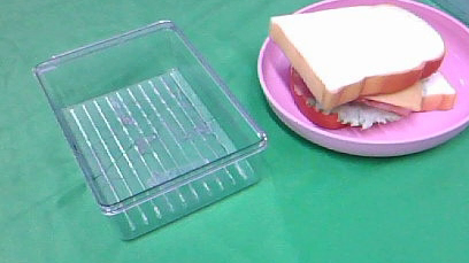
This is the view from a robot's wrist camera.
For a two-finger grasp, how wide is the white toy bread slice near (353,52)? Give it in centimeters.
13.1 centimeters
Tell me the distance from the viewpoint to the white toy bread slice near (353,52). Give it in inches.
18.8 inches
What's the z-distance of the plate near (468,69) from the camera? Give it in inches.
20.8 inches
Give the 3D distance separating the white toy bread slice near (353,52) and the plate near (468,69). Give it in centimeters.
12.4 centimeters
